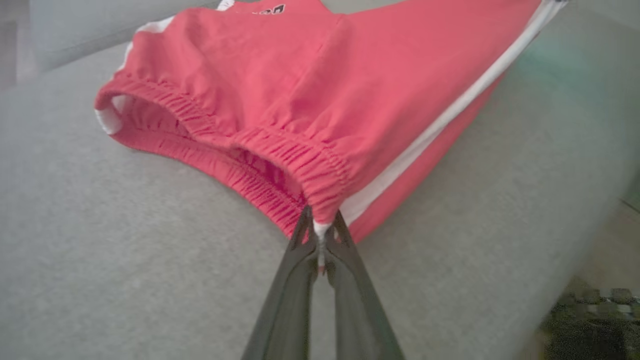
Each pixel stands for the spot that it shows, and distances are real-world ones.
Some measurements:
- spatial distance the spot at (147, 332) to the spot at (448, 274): 0.16m
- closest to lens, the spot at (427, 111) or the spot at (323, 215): The spot at (323, 215)
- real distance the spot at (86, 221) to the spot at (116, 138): 0.06m
